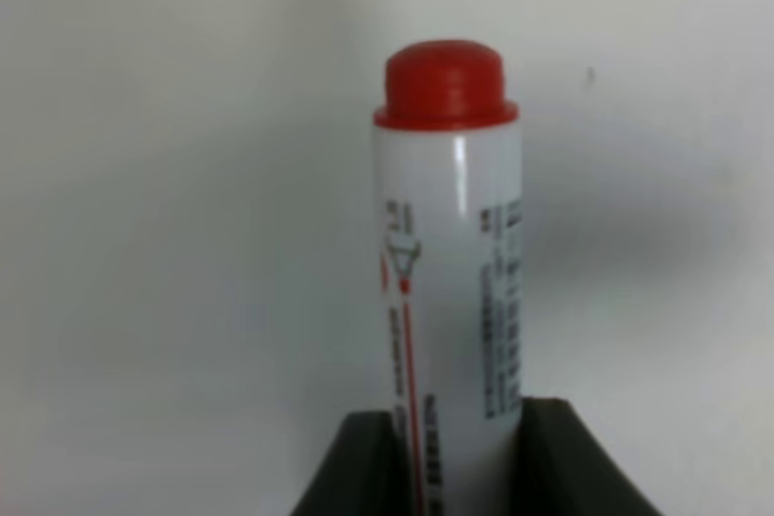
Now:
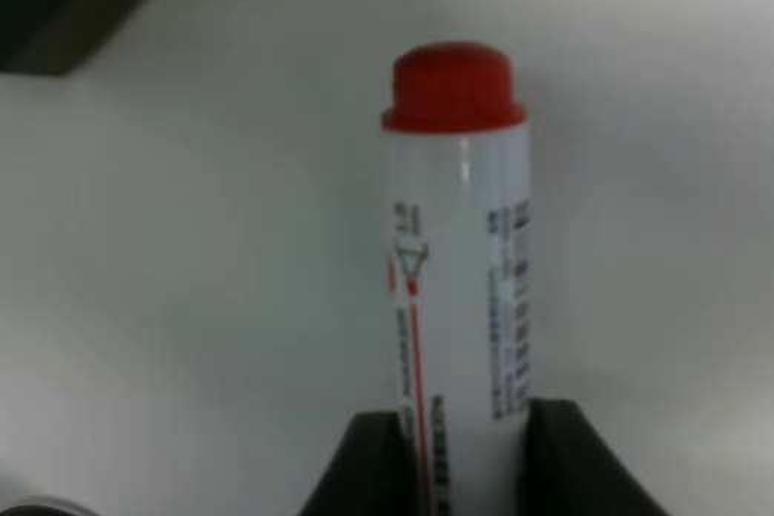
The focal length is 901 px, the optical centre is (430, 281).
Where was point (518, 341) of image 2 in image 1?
moved
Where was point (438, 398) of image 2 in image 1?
moved
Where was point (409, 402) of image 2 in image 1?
moved
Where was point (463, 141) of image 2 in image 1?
moved
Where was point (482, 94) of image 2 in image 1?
moved
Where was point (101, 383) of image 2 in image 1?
out of view
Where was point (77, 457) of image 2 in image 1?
out of view
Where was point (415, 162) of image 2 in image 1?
moved
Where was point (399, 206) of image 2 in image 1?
moved
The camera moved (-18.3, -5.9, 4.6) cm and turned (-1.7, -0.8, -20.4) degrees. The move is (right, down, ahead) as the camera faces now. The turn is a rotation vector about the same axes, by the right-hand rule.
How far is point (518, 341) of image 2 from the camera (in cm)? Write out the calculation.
In image 1: it moved, so can't triangulate
Depth by eye ≈ 10.0 cm
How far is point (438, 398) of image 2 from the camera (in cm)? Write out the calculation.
In image 1: it moved, so can't triangulate
Depth by eye ≈ 9.9 cm
